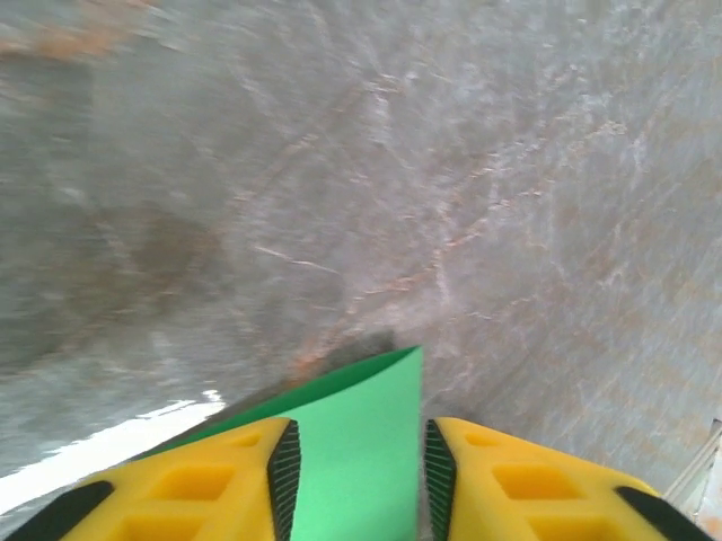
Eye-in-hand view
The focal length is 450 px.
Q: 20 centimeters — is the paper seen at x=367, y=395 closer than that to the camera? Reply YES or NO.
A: YES.
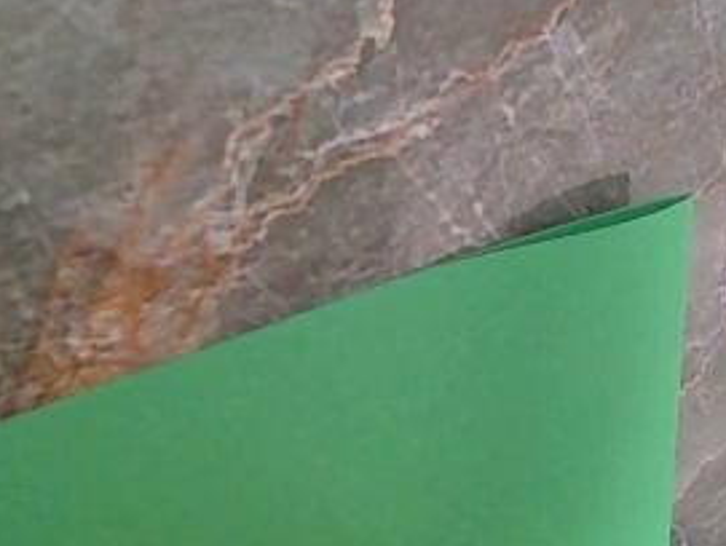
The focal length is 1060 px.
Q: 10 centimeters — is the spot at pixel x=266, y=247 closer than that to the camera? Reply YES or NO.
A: YES.
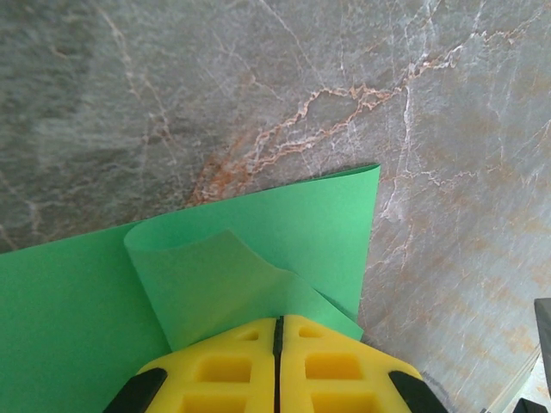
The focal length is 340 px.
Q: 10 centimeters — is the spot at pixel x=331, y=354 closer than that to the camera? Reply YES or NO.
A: YES.
